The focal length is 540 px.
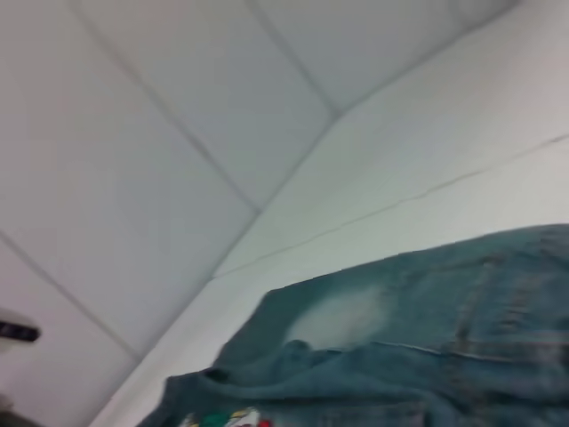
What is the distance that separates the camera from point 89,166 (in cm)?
97.5

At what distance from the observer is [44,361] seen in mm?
875

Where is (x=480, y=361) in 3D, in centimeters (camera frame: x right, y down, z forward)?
(11.5, 8.8, 32.7)

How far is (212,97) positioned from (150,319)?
0.477 metres

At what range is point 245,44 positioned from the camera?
1.222m

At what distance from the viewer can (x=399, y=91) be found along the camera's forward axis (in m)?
1.136

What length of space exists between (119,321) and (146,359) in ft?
0.276

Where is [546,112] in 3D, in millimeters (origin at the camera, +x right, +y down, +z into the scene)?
(268, -107, 568)

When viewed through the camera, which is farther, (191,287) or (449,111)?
(191,287)

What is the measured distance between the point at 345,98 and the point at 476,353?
106.5 cm

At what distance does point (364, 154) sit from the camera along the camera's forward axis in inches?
37.39

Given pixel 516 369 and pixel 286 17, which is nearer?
pixel 516 369

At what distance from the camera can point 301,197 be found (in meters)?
1.030

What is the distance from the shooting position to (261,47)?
1.247 m

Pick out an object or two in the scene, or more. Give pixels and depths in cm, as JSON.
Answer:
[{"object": "shorts", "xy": [427, 338], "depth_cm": 40.5}]

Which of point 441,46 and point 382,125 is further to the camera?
point 441,46

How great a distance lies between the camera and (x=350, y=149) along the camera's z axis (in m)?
1.048

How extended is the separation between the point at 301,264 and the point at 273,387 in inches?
11.48
